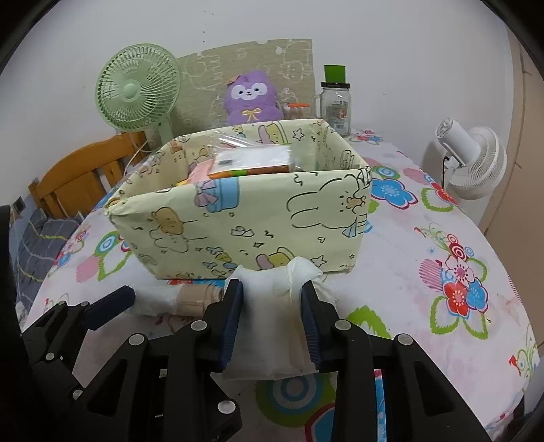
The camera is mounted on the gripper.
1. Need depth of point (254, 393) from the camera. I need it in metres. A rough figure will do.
0.11m.
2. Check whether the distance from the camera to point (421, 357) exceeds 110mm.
No.
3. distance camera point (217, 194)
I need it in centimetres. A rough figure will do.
12cm.
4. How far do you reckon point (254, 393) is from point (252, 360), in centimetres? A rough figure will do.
3cm.
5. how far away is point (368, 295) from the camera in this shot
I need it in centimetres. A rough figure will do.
16cm.
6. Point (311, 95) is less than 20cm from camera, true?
No.
